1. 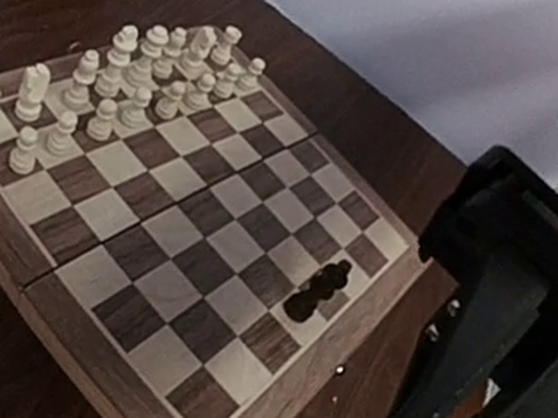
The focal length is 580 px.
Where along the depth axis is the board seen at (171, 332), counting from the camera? About 12.0 in.
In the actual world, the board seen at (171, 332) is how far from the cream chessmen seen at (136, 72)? About 7.7 in.
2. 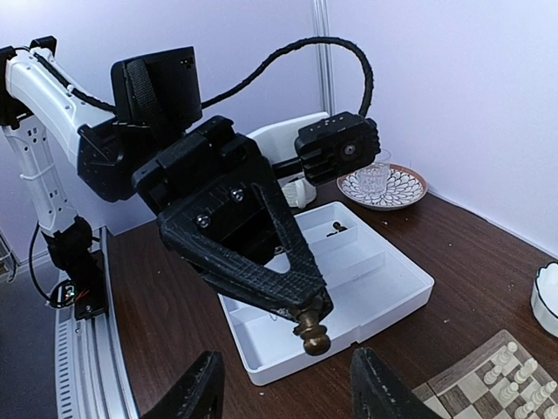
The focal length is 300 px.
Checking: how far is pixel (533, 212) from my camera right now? About 17.6 in.
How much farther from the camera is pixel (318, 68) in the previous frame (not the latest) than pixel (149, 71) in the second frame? 17.2 in.
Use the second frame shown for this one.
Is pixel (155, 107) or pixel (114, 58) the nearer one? Pixel (155, 107).
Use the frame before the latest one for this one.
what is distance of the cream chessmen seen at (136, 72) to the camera About 15.9 in.
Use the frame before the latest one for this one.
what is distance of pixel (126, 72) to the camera About 16.0 in.
